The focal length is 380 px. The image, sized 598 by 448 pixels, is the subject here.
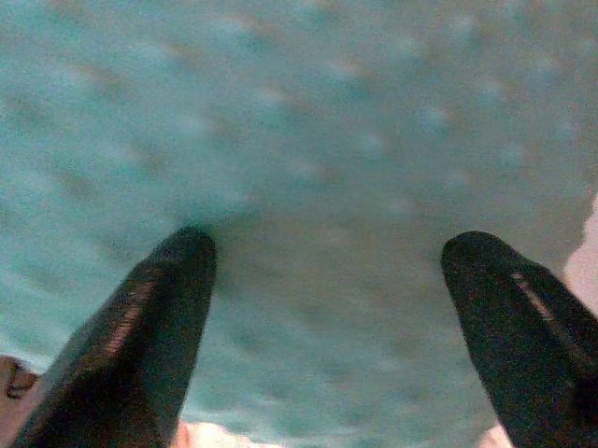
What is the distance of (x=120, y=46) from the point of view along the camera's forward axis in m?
0.084

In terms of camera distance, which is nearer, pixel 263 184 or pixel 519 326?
pixel 519 326

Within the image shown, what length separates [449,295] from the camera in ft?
0.329

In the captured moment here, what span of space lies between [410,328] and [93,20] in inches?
4.28

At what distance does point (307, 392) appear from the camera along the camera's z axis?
10.6 centimetres

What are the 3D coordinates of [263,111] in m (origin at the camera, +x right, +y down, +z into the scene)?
(-0.009, -0.025, 0.090)

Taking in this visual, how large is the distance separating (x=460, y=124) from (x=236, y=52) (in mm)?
60

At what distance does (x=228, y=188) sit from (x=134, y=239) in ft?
0.090

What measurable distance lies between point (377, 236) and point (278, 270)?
28 mm

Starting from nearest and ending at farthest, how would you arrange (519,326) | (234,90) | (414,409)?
(519,326)
(234,90)
(414,409)

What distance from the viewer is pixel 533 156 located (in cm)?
11.0

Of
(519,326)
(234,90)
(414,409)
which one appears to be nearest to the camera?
(519,326)

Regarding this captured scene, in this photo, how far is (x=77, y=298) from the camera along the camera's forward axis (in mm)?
94

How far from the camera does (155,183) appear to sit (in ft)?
0.294

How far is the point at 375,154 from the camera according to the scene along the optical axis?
0.097m

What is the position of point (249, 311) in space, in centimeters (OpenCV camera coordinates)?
(-1.4, 2.6, 10.0)

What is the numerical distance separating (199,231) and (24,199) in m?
0.040

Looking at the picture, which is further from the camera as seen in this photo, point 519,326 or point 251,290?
point 251,290

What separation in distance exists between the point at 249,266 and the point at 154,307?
36mm

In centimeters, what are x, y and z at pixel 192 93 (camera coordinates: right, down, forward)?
(-2.5, -2.8, 8.7)

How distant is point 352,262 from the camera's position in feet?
0.328

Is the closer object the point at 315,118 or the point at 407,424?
the point at 315,118

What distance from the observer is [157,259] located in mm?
77
